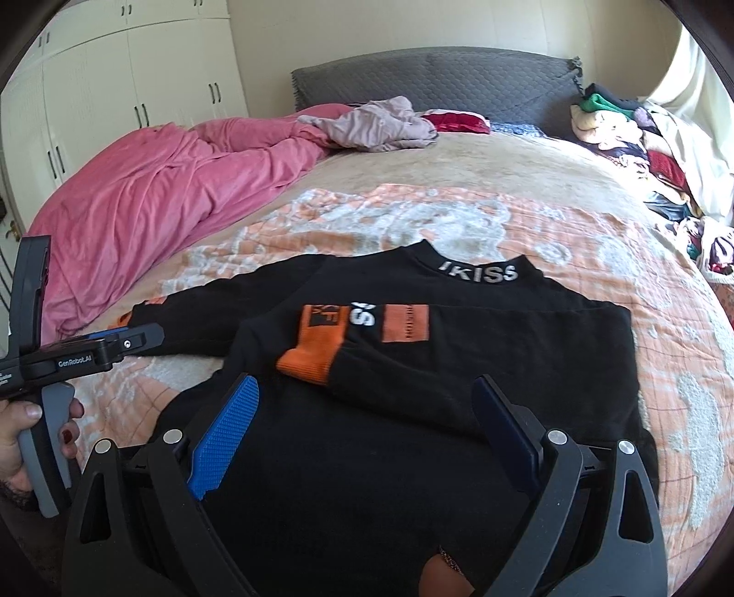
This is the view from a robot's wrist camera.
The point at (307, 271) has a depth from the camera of 343 mm.
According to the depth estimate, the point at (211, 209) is 588 mm from the camera.
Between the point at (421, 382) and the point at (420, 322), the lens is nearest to the point at (421, 382).
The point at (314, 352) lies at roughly 242 mm from the camera.
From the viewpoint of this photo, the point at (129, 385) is 241 mm away.
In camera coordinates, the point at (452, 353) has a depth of 229 mm.
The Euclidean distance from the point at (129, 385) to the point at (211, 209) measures 485 mm.
